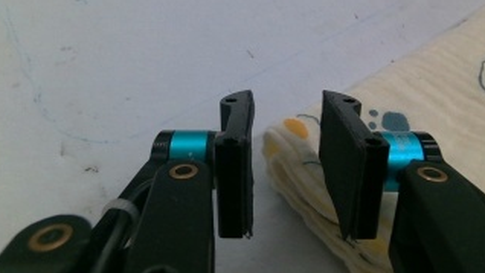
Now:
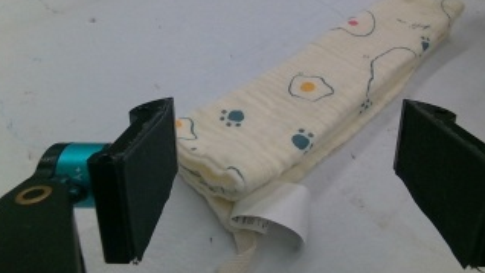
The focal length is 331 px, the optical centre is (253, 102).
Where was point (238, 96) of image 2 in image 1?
[392, 86]
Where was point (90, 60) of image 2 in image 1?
[154, 6]
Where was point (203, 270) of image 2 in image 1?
out of view
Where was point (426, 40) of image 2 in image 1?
out of view
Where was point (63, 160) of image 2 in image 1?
on the gripper
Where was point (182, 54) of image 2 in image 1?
[284, 7]
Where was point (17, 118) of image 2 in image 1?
[49, 87]
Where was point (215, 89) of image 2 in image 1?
[339, 66]
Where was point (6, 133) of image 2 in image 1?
[32, 110]
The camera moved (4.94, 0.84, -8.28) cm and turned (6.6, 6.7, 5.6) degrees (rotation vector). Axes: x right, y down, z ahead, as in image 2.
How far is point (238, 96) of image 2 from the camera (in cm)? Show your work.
In image 1: (392, 86)
Lens distortion: small
With the camera's turn undone = (392, 86) rotated by (-6.6, -6.7, -5.6) degrees = (348, 113)
Shift in x = 348 - 238 = 110 px
Pixels from centre = 348 - 253 = 95 px
Depth = (focal length * move right - pixels from centre * move ahead) / shift = (331 * 4.94 - 95 * (-8.28)) / 110 = (1635.14 - (-786.6)) / 110 = 2421.74 / 110 = 22.0 cm
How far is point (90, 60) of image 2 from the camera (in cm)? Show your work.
In image 1: (154, 6)
Lens distortion: small
With the camera's turn undone = (154, 6) rotated by (-6.6, -6.7, -5.6) degrees = (106, 55)
Shift in x = 106 - 90 = 16 px
Pixels from centre = 106 - 253 = -147 px
Depth = (focal length * move right - pixels from centre * move ahead) / shift = (331 * 4.94 - (-147) * (-8.28)) / 16 = (1635.14 - 1217.16) / 16 = 417.98 / 16 = 26.1 cm
